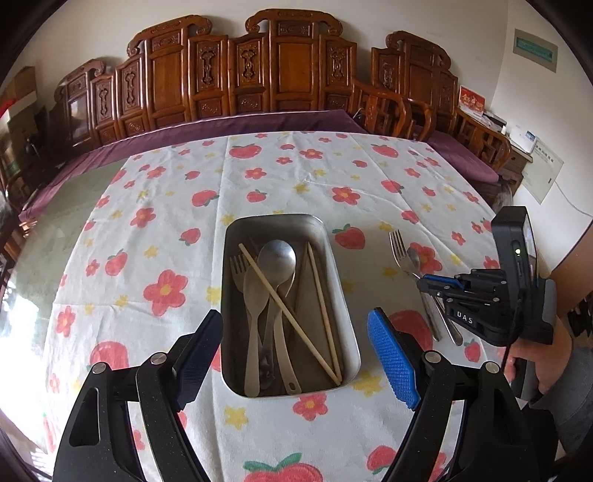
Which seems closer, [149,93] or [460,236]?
[460,236]

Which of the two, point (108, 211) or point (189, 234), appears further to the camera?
point (108, 211)

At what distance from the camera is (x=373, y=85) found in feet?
3.127

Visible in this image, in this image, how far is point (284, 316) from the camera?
0.787 ft

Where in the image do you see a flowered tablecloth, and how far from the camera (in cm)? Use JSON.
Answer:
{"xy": [297, 178], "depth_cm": 43.9}

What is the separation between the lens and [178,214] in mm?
363

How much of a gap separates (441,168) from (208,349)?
72.1cm

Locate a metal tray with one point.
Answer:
[331, 283]

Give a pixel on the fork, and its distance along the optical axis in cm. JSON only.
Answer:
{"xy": [400, 248], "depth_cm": 31.9}

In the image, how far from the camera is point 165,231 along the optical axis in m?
0.336

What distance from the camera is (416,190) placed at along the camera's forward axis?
0.449 metres

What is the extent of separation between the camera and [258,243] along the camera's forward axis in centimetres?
31.3

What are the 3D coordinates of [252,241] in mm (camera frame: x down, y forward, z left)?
(-15, 305, 59)

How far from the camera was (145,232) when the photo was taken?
333 millimetres

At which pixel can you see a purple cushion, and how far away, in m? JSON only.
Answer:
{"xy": [259, 122], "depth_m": 0.925}

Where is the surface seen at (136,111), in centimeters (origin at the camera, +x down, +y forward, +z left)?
(-81.1, 88.1, 91.6)

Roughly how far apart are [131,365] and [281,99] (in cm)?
128.0

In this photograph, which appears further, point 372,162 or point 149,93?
point 149,93

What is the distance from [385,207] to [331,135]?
1.109ft

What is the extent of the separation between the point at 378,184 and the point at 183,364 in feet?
1.550

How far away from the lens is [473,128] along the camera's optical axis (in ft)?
3.227
